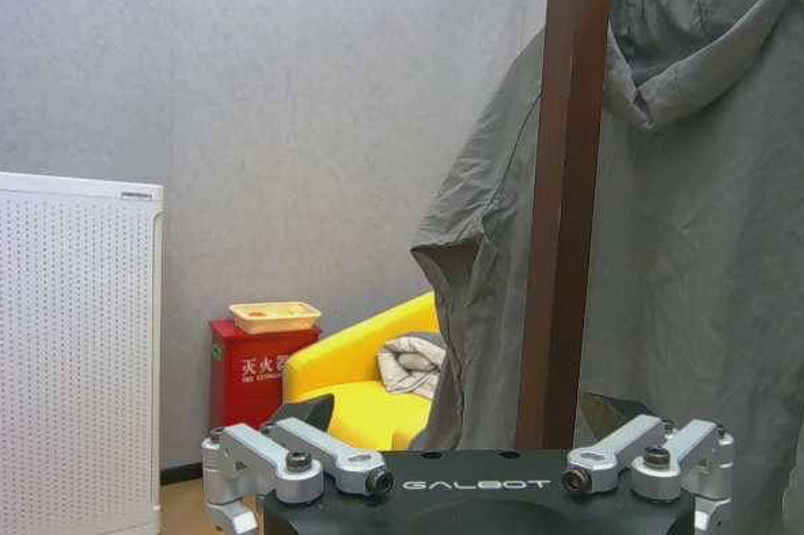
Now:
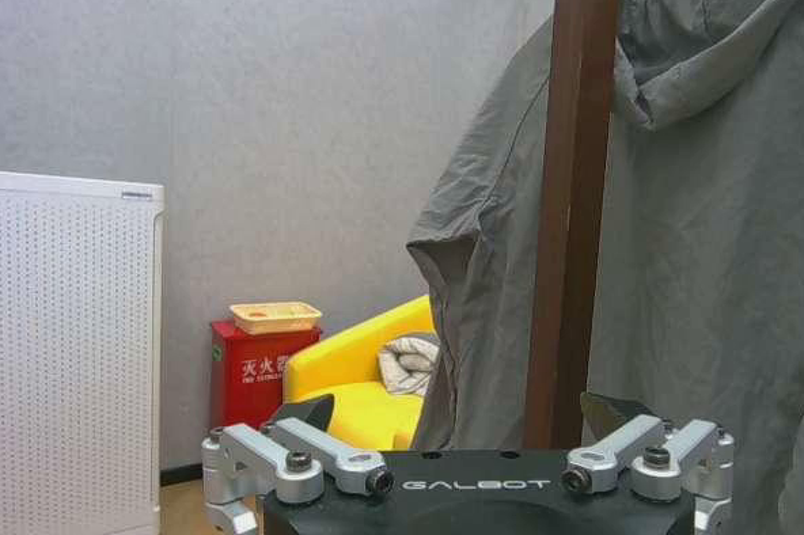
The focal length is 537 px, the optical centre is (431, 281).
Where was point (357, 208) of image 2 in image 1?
[357, 208]
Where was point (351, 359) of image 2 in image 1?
[350, 358]
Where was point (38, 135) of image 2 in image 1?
[38, 135]
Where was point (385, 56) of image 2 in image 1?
[384, 56]
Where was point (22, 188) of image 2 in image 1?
[22, 187]
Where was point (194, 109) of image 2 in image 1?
[194, 109]
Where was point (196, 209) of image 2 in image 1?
[195, 209]
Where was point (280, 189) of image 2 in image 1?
[280, 189]
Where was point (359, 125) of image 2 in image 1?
[358, 125]
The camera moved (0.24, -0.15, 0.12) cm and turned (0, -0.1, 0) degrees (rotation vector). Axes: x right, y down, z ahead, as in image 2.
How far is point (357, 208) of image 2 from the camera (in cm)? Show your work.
Same point in image 1: (357, 208)
Lens distortion: small
Without the rotation = (357, 208) rotated by (0, 0.1, 0) degrees = (358, 208)
Shift in x = 358 − 357 = 1 px, too small to triangulate
Depth ≈ 195.7 cm
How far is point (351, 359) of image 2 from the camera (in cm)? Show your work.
Same point in image 1: (350, 358)
Lens distortion: small
Without the rotation = (350, 358) rotated by (0, 0.1, 0) degrees = (351, 358)
Shift in y = 358 − 359 = -1 px, too small to triangulate
Depth ≈ 159.4 cm
